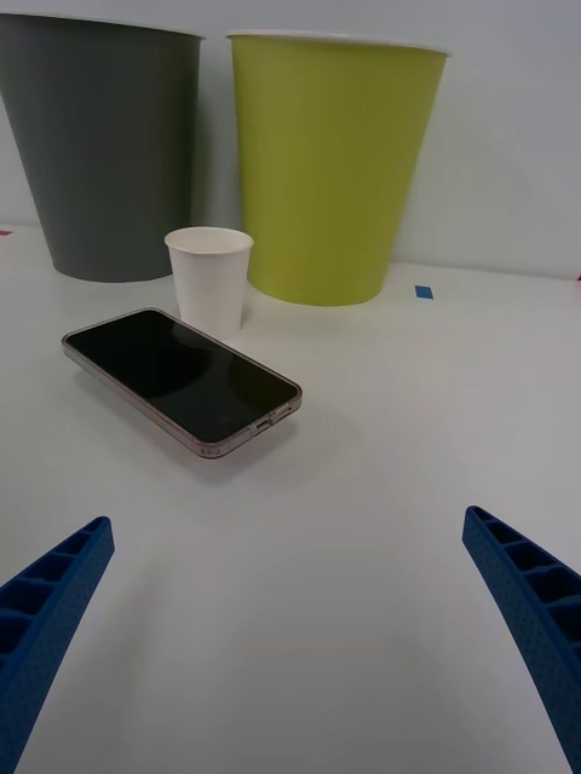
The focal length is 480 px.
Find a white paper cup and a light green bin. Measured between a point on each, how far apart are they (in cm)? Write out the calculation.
White paper cup: at (211, 275), depth ≈ 37.3 cm
Light green bin: at (329, 151), depth ≈ 40.6 cm
Gap in the image plane ≈ 15.0 cm
Depth gap = 40.6 - 37.3 = 3.3 cm
Total distance = sqrt(gap in the image plane^2 + depth gap^2) = sqrt(15.0^2 + 3.3^2) = 15.4 cm
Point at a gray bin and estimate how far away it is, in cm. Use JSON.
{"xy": [105, 140], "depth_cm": 42.9}
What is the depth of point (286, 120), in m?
0.40
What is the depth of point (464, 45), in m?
0.50
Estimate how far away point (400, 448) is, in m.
0.31
